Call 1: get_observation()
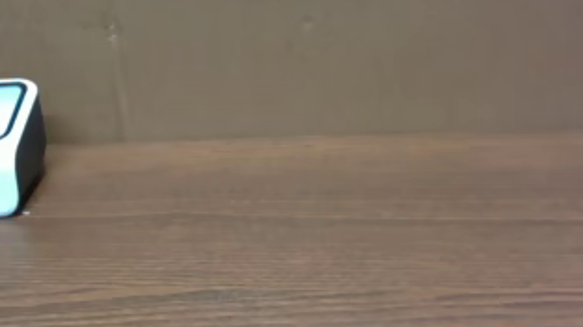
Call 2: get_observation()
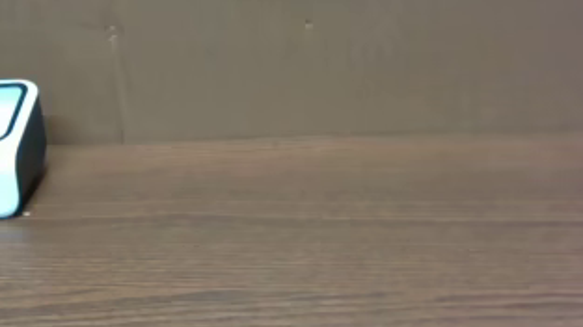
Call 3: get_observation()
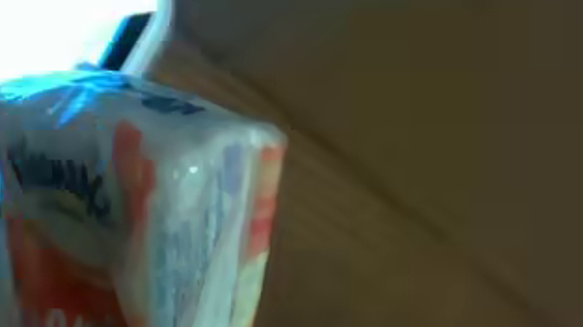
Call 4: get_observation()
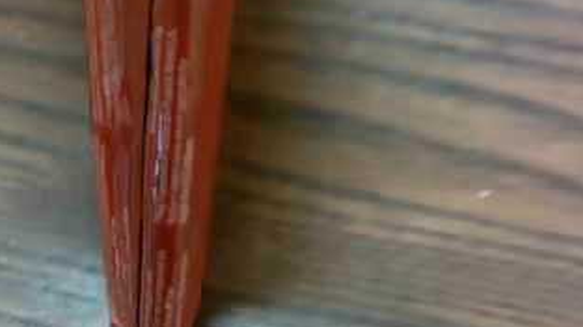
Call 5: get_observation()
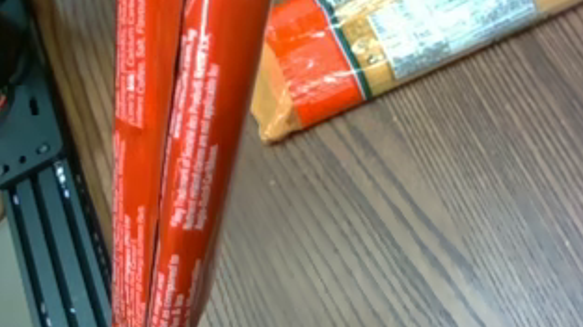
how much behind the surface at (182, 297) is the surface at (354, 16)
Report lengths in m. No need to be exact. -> 0.30
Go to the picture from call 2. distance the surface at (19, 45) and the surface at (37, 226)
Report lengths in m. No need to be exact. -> 0.22
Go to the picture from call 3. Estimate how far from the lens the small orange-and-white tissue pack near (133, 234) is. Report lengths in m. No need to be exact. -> 0.08
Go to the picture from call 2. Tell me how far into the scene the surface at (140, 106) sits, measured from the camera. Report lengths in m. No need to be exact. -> 0.62
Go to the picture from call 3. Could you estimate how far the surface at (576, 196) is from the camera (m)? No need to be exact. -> 0.32
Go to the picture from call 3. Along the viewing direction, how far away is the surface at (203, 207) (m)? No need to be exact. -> 0.09
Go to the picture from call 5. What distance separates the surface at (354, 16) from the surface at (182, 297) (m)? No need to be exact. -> 0.32
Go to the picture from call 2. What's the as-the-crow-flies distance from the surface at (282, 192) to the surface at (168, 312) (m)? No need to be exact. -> 0.18
